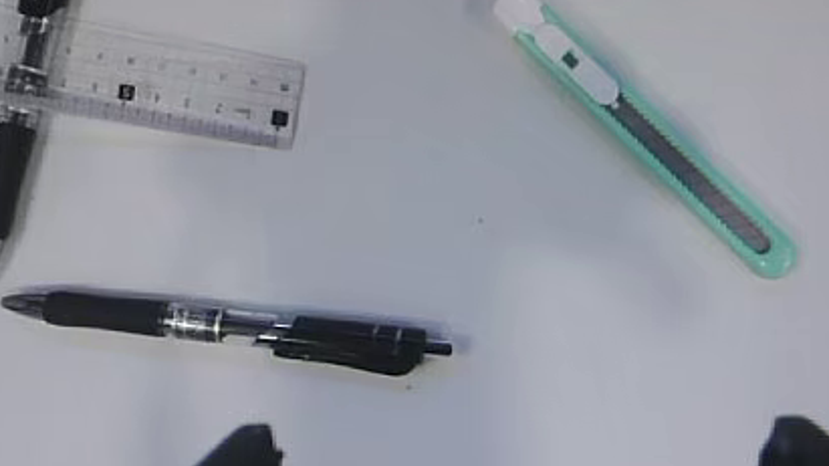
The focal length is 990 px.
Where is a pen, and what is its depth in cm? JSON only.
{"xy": [226, 323], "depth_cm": 32.0}
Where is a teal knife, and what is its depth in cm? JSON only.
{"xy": [648, 130], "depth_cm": 31.8}
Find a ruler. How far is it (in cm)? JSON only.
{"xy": [93, 71], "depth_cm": 33.3}
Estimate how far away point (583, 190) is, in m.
0.326
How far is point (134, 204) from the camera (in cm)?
33.3
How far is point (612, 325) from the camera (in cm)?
32.3
